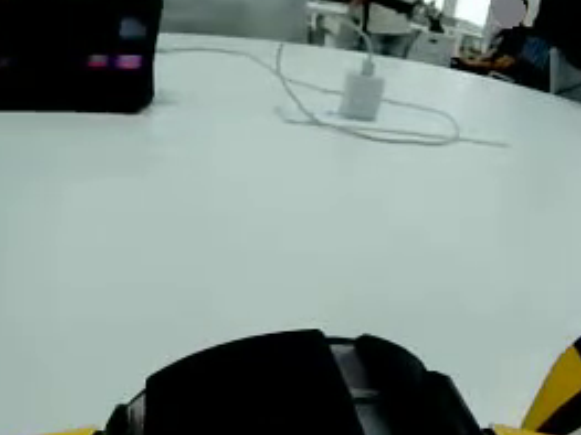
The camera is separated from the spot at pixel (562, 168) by 546 millimetres.
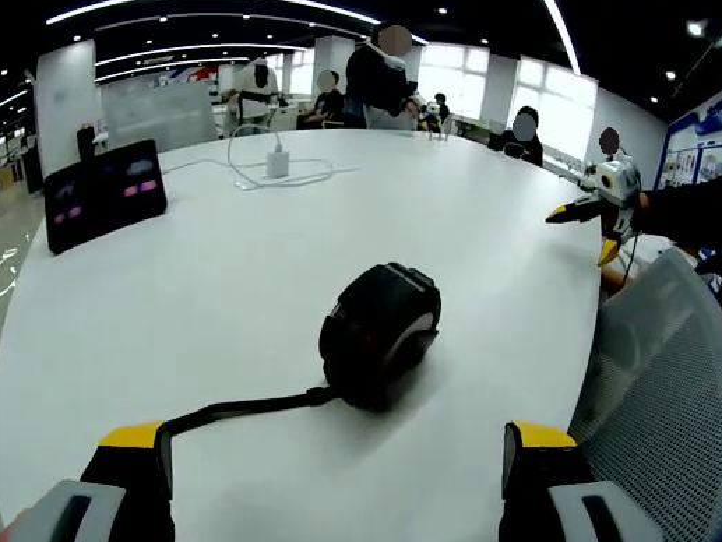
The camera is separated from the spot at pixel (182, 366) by 199 millimetres.
